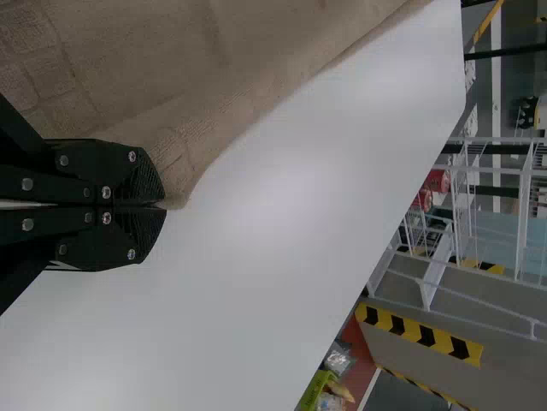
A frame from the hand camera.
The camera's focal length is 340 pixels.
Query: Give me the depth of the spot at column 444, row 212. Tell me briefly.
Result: Somewhere near 108.2 inches.
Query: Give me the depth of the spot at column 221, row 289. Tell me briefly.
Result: Somewhere near 14.8 inches.
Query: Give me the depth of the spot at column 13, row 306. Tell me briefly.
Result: Somewhere near 9.2 inches.
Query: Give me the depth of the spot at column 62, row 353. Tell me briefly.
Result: Somewhere near 10.2 inches.
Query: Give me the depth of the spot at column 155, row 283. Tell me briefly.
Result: Somewhere near 12.3 inches.
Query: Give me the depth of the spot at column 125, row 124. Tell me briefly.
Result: Somewhere near 10.9 inches.
